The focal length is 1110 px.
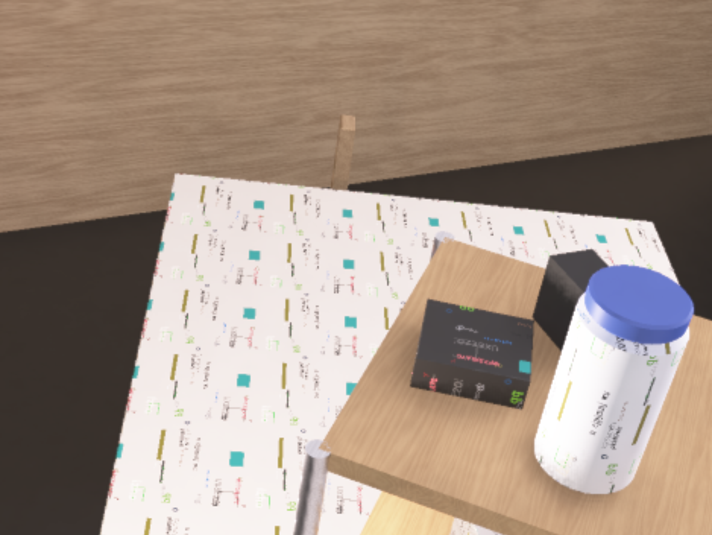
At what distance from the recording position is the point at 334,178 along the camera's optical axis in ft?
7.571

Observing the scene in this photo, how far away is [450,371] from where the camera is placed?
0.798 m

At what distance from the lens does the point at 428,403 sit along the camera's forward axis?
0.800 metres

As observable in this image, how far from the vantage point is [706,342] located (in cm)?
90.6

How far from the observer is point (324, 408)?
1.629 metres

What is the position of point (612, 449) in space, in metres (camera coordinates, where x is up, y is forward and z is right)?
(-0.118, 0.713, 0.167)

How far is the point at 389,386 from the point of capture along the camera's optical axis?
2.658 ft

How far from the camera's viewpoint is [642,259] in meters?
2.079

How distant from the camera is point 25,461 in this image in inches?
105.22

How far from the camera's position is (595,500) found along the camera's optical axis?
2.429ft

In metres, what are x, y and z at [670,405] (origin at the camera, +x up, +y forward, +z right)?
(-0.105, 0.834, 0.240)
